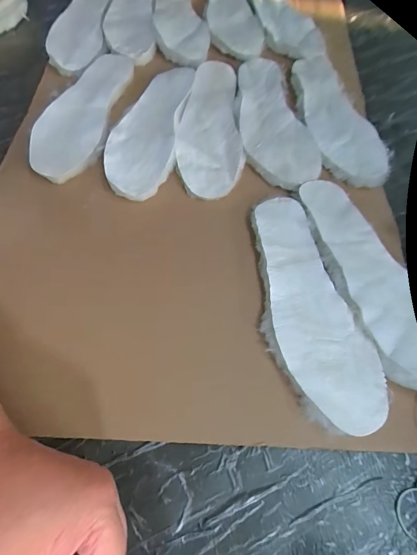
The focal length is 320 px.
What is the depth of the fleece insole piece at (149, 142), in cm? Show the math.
Endpoints: (163, 72), (133, 201)
Real size ≈ 18.0 cm
Size in the image = √((163 − 133)² + (201 − 72)²) = 132 px
Distance = focal length × real size ÷ size in the image = 320 × 18.0 ÷ 132 = 43.6 cm
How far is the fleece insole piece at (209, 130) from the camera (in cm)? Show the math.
Endpoints: (201, 64), (216, 199)
Real size ≈ 19.0 cm
Size in the image = √((216 − 201)² + (199 − 64)²) = 136 px
Distance = focal length × real size ÷ size in the image = 320 × 19.0 ÷ 136 = 44.7 cm
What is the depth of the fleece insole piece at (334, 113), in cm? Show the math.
Endpoints: (296, 60), (374, 187)
Real size ≈ 21.5 cm
Size in the image = √((374 − 296)² + (187 − 60)²) = 149 px
Distance = focal length × real size ÷ size in the image = 320 × 21.5 ÷ 149 = 46.2 cm
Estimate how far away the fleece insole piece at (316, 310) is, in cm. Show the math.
Endpoints: (254, 207), (370, 435)
Real size ≈ 26.1 cm
Size in the image = √((370 − 254)² + (435 − 207)²) = 256 px
Distance = focal length × real size ÷ size in the image = 320 × 26.1 ÷ 256 = 32.6 cm
